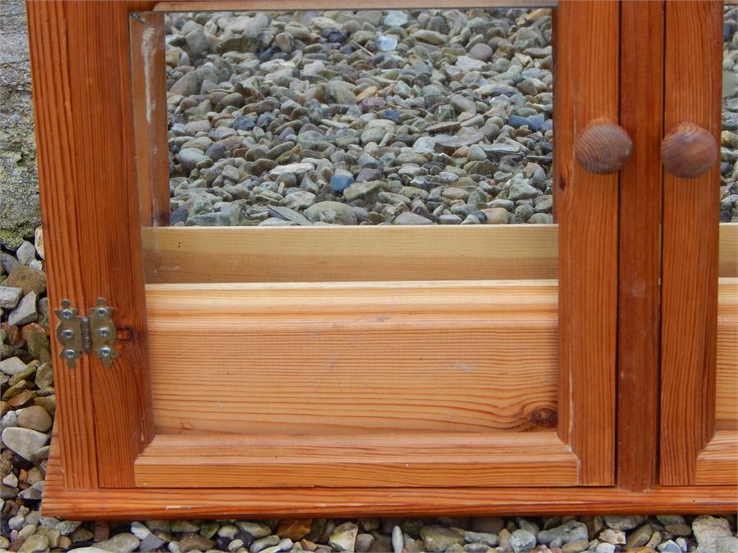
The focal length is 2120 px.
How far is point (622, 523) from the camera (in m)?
1.251
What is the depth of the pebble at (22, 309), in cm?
149.7
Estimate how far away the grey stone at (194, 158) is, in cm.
148.9
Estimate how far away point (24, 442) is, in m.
1.356
